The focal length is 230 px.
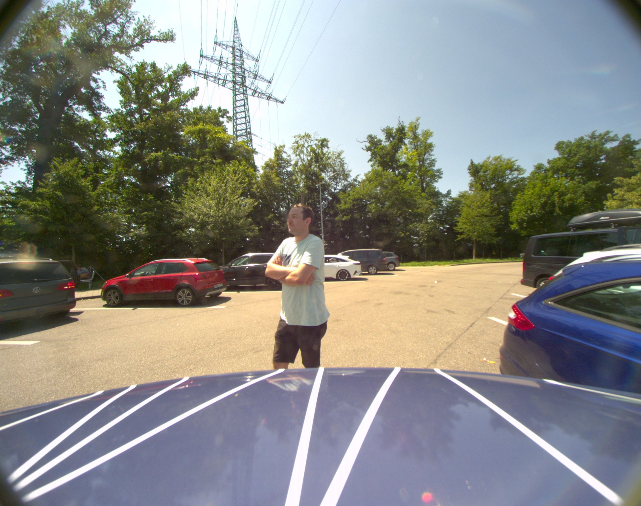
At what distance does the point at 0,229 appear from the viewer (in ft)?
50.6

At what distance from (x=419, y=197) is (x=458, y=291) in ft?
78.8

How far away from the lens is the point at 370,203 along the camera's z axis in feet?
98.7

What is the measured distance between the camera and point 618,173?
144ft

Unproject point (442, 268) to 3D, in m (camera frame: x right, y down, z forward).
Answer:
(10.34, 1.10, 19.30)

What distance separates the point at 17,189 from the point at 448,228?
49.8 meters

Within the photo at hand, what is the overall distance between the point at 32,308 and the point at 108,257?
60.0ft

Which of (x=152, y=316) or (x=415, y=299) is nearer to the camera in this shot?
(x=152, y=316)

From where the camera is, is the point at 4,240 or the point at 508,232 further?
the point at 508,232

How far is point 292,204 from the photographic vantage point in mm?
29457

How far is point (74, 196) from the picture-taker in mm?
11877

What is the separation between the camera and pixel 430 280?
40.1 ft

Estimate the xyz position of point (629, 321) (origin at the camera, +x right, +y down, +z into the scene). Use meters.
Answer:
(1.68, 0.36, 1.23)

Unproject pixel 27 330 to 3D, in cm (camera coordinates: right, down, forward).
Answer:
(-719, 182, 551)

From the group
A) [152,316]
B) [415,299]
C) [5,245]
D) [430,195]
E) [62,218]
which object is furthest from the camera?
[430,195]

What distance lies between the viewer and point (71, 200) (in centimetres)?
1184

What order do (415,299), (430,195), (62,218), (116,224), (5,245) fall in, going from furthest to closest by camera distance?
(430,195) > (5,245) > (116,224) > (62,218) > (415,299)

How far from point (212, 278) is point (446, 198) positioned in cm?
4143

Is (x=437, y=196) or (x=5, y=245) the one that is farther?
(x=437, y=196)

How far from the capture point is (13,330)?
18.0 ft

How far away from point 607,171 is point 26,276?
76.1 meters

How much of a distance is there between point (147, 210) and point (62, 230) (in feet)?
32.8

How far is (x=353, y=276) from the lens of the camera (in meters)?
11.9
